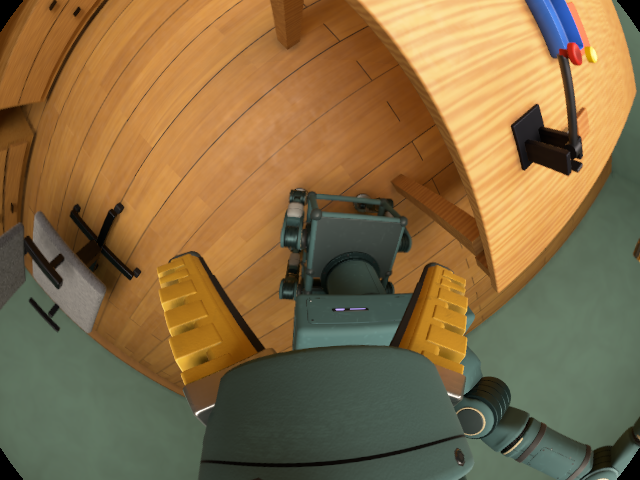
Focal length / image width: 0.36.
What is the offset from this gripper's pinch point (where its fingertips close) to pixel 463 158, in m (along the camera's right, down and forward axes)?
(0.228, -0.151, 0.181)

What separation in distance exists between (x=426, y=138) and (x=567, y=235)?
2432 mm

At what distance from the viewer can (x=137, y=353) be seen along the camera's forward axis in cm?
163.5

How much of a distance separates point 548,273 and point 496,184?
2.571 meters

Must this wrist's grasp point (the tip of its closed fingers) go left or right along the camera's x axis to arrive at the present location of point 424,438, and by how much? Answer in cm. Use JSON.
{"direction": "right", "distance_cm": 2.0}

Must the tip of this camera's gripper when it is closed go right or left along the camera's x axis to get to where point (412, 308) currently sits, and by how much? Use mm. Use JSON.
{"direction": "right", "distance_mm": 39}

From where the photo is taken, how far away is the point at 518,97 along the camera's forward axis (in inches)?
9.58

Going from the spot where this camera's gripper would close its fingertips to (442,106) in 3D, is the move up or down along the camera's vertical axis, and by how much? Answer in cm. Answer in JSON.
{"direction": "up", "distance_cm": 21.3}

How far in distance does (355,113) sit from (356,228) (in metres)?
0.615

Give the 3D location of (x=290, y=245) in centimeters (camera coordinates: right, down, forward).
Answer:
(-9.4, 1.8, 73.0)

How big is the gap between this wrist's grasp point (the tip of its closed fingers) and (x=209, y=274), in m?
0.053

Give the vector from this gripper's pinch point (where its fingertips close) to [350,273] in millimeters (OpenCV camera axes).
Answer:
(86, 70, 511)

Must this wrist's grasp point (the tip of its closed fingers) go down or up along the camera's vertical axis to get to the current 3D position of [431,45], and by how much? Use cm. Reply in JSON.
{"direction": "up", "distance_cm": 29.2}

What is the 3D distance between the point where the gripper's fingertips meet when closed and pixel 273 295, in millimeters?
1334

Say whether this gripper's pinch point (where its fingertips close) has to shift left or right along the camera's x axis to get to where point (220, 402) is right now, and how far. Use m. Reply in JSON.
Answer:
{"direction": "left", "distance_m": 0.020}

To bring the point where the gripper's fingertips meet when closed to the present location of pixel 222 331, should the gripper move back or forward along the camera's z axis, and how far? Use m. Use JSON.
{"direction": "back", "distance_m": 0.054}

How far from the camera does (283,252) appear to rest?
4.066ft

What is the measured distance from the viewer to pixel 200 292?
76 mm

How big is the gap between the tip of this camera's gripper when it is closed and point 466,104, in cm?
34.7

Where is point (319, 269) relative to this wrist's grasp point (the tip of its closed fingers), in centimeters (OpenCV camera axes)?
(0.1, 6.9, 58.9)
